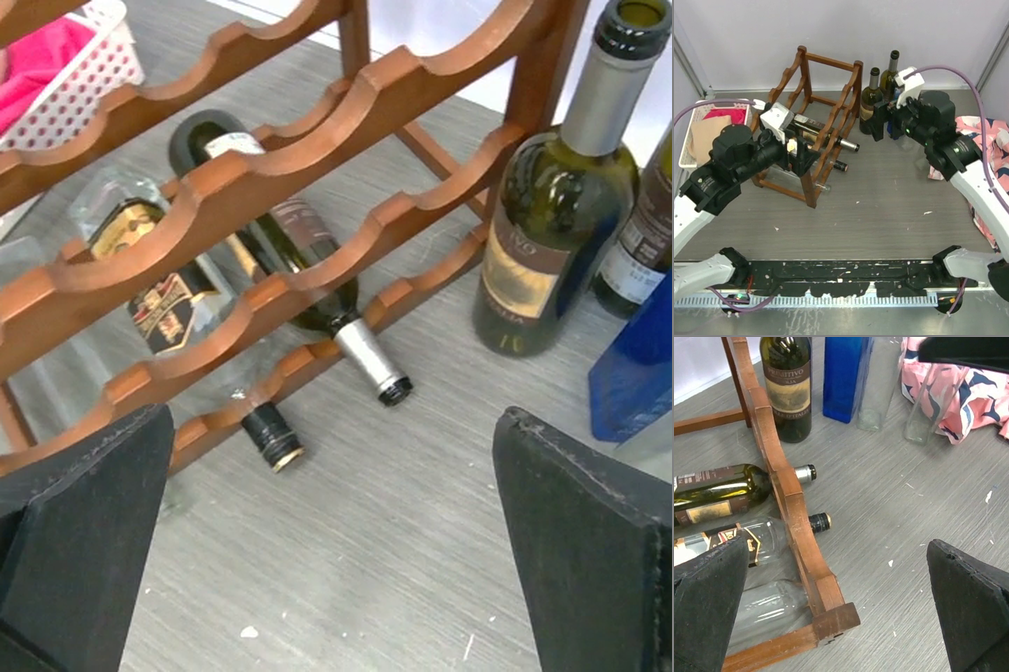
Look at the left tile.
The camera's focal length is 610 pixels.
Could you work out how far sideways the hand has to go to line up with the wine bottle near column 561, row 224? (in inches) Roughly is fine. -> 5 in right.
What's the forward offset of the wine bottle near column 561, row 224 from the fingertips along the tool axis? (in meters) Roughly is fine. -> 0.18 m or so.
